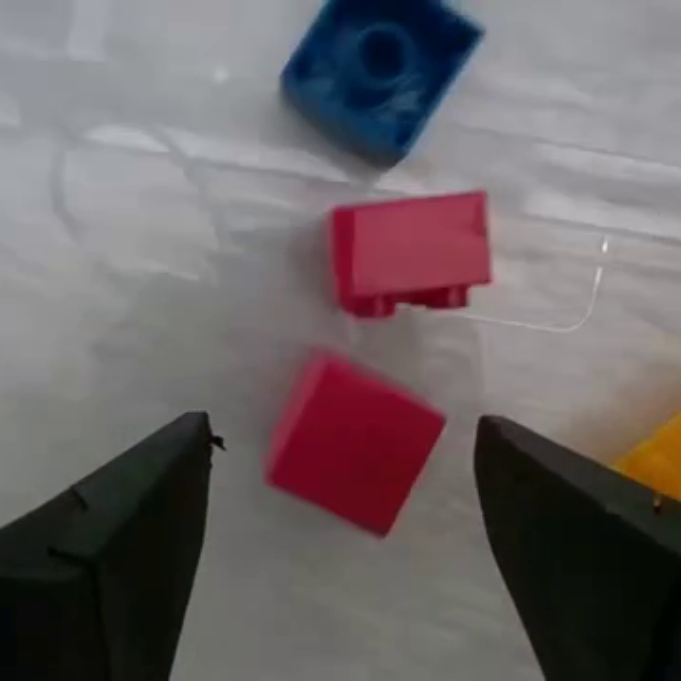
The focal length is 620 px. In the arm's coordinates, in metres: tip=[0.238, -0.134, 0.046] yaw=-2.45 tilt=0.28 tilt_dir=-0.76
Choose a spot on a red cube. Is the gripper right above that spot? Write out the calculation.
Red cube: pixel (350, 441)
Going straight down, the gripper lands at: (341, 416)
Error right in the picture ≈ 0.002 m
Error up in the picture ≈ -0.005 m
Picture right, in the arm's axes = (cos(yaw), sin(yaw)) = (cos(-2.45), sin(-2.45)) = (-0.770, -0.638)
Picture up, in the arm's axes = (-sin(yaw), cos(yaw)) = (0.638, -0.770)
Move = error right × picture right + error up × picture up = 0.002 × (-0.770, -0.638) + (-0.005) × (0.638, -0.770) = (-0.005, 0.003) m
Goal = tip + move = (0.238, -0.134) + (-0.005, 0.003) = (0.233, -0.131) m
Length of the move = √((-0.005)² + 0.003²) = 0.006 m
Lined up (within 0.02 m)? 0.006 < 0.02, so yes
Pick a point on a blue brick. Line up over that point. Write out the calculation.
Blue brick: pixel (383, 69)
Going straight down, the gripper lands at: (341, 416)
Error right in the picture ≈ 0.010 m
Error up in the picture ≈ 0.076 m
Picture right, in the arm's axes = (cos(yaw), sin(yaw)) = (cos(-2.45), sin(-2.45)) = (-0.770, -0.638)
Picture up, in the arm's axes = (-sin(yaw), cos(yaw)) = (0.638, -0.770)
Move = error right × picture right + error up × picture up = 0.010 × (-0.770, -0.638) + 0.076 × (0.638, -0.770) = (0.041, -0.065) m
Goal = tip + move = (0.238, -0.134) + (0.041, -0.065) = (0.279, -0.199) m
Length of the move = √(0.041² + (-0.065)²) = 0.077 m
Lined up to begin with (within 0.02 m)? 0.077 ≥ 0.02, so no
